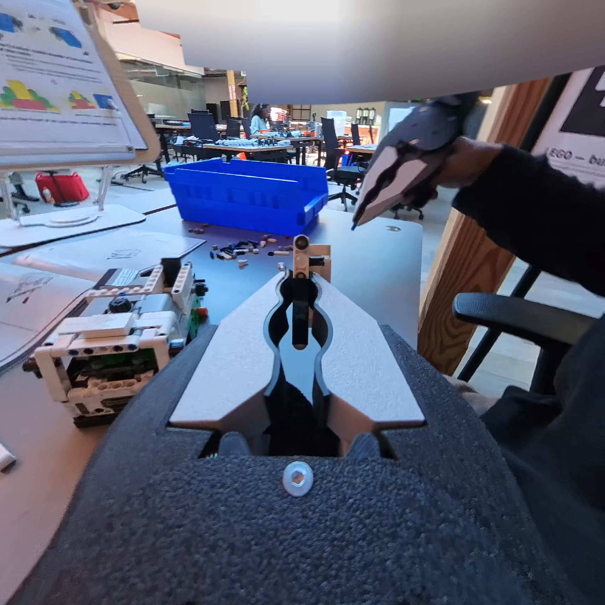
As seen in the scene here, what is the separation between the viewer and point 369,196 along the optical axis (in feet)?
1.10

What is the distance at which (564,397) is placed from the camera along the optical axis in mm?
244

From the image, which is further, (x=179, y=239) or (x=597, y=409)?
(x=179, y=239)

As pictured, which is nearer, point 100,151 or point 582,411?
point 582,411

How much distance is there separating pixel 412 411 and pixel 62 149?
1.835 ft

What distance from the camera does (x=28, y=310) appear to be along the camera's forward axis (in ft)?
0.84

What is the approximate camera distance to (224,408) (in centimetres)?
6.7

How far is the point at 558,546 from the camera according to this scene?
0.16m

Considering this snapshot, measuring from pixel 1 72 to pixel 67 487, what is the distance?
0.56 m

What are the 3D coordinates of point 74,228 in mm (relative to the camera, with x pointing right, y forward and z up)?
(-424, 472, 137)

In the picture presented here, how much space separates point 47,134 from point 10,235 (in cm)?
18.3

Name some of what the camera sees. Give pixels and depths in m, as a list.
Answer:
- stand (55, 82): 0.400 m
- black chair (523, 317): 0.378 m
- grey table (370, 262): 0.422 m
- blue pin (353, 227): 0.348 m
- blue bin (249, 196): 0.470 m
- wooden post (464, 262): 0.741 m

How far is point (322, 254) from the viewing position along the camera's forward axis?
0.15 meters

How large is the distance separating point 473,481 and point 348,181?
11.638 ft

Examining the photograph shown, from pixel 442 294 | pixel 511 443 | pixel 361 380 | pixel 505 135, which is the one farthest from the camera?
pixel 442 294

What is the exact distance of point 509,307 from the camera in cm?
39.9

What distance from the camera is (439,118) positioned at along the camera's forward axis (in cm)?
29.5

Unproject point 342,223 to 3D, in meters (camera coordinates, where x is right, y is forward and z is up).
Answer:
(0.094, 0.588, 0.183)
